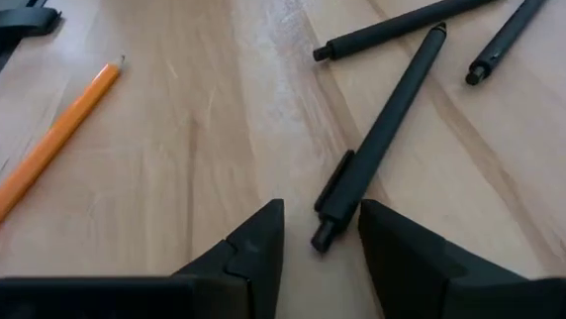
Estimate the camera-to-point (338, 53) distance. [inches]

approximately 6.4 inches

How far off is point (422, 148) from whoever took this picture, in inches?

approximately 5.0 inches

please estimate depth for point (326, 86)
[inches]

approximately 6.0 inches

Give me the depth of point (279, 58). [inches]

approximately 6.7 inches

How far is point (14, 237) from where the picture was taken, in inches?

approximately 4.6 inches

